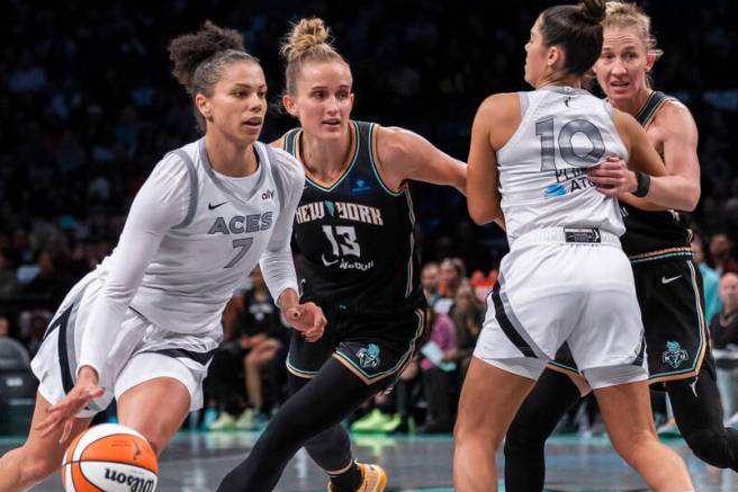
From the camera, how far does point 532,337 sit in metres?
5.49

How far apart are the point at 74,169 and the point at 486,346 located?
1833 cm

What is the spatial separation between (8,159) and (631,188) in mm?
19072

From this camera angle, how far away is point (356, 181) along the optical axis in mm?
6500

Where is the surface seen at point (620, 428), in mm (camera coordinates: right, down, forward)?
(842, 610, 5623)

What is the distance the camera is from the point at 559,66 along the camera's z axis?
222 inches

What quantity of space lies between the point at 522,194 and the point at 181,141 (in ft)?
60.2

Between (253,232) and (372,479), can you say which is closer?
(253,232)

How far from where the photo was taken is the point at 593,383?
5.62 meters

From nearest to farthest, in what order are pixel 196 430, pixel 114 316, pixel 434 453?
pixel 114 316 → pixel 434 453 → pixel 196 430

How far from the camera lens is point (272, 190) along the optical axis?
5.89m

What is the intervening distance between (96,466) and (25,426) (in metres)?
12.7

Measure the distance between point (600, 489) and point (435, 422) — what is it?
603cm

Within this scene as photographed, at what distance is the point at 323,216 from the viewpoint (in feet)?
21.5

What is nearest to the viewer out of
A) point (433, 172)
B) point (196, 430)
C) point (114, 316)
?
point (114, 316)

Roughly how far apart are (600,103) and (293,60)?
1.35 metres

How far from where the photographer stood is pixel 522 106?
5.59m

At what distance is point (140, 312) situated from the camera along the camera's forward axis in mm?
5762

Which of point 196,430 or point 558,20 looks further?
point 196,430

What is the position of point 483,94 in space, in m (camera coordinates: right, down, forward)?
(1.53, -2.04, 22.63)

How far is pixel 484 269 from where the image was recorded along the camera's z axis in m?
19.1

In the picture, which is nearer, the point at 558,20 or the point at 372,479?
the point at 558,20

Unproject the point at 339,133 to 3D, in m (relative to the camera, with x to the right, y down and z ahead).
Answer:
(-0.11, -0.43, 6.39)
